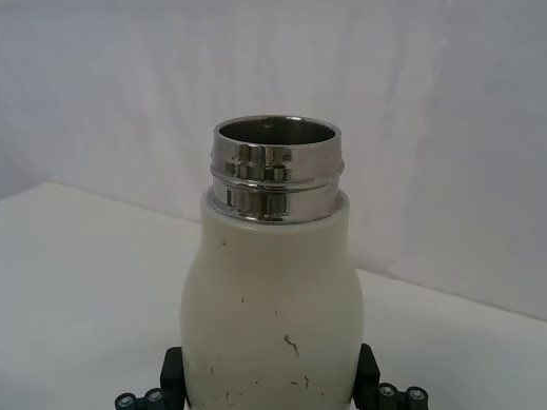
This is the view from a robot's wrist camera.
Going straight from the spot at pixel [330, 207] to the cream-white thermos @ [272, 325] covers 0.040 m.
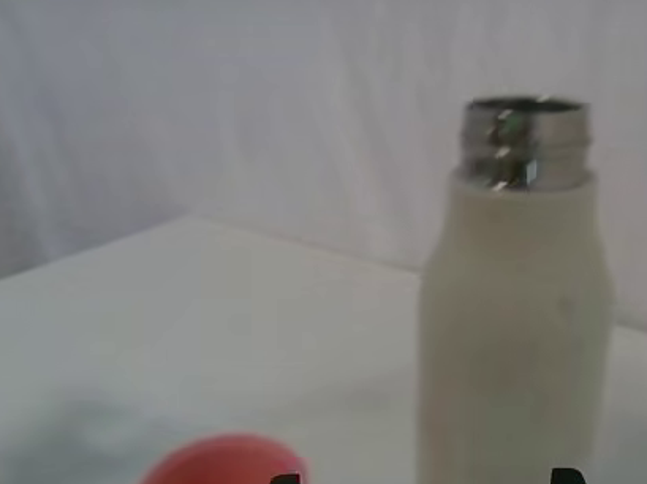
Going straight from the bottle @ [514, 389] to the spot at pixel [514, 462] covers 0.030 m.
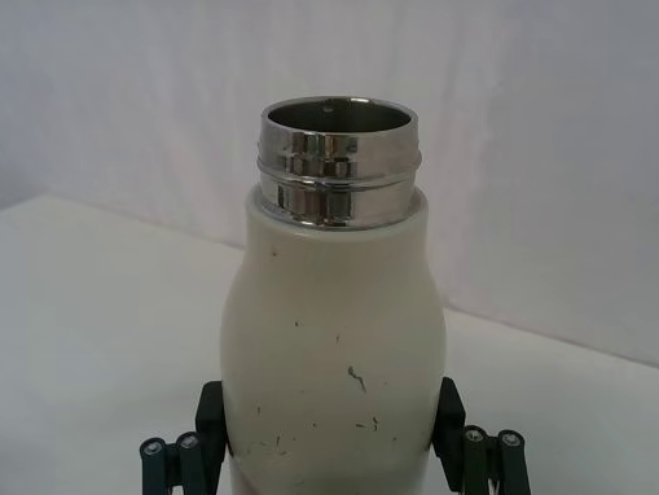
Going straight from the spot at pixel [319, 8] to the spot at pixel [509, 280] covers 0.278 m.
